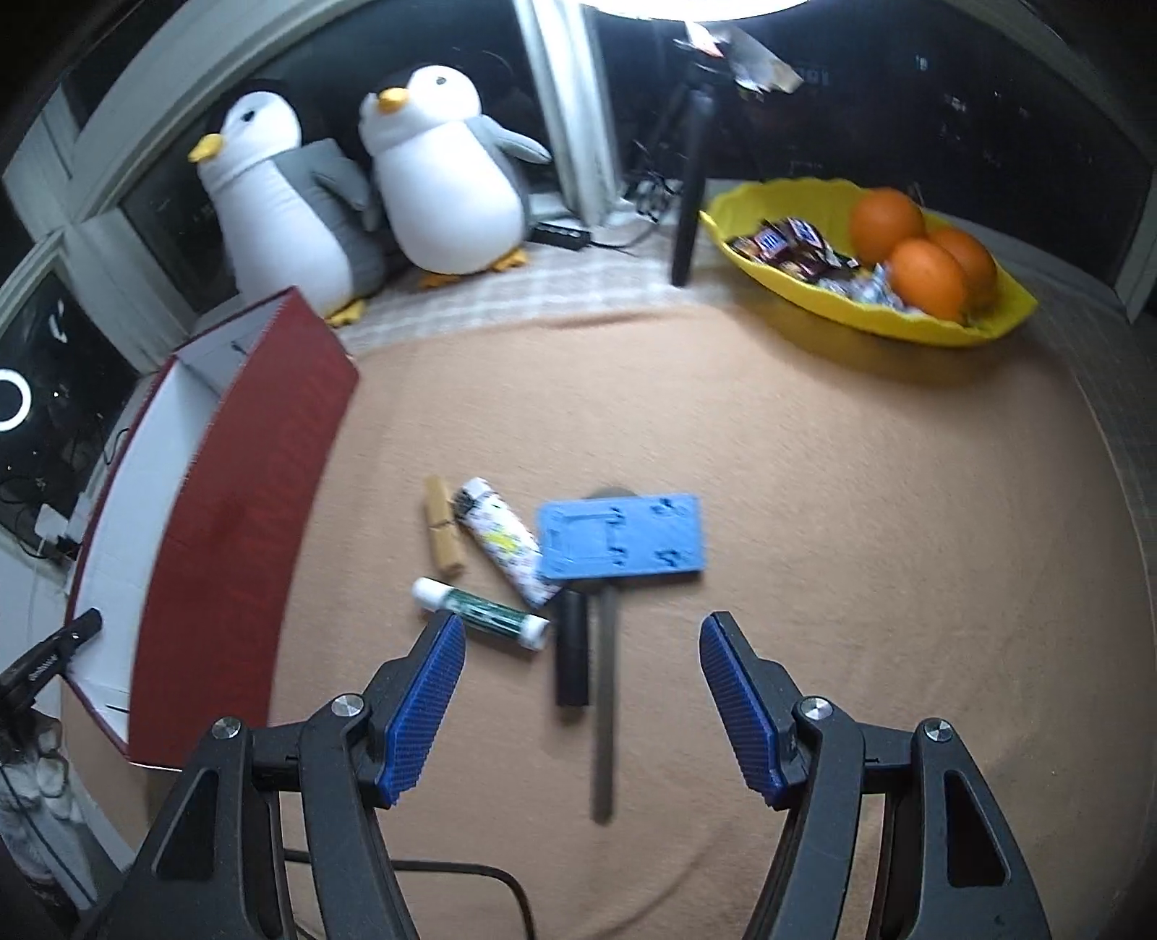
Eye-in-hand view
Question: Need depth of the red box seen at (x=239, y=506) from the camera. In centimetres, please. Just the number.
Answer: 20.2

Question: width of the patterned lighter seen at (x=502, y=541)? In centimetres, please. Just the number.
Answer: 2.4

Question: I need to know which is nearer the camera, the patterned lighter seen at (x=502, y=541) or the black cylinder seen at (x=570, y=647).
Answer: black cylinder

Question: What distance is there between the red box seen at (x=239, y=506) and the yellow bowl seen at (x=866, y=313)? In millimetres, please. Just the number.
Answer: 386

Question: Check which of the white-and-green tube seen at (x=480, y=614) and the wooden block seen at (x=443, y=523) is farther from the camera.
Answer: wooden block

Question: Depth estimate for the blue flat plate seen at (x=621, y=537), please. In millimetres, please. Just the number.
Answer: 207

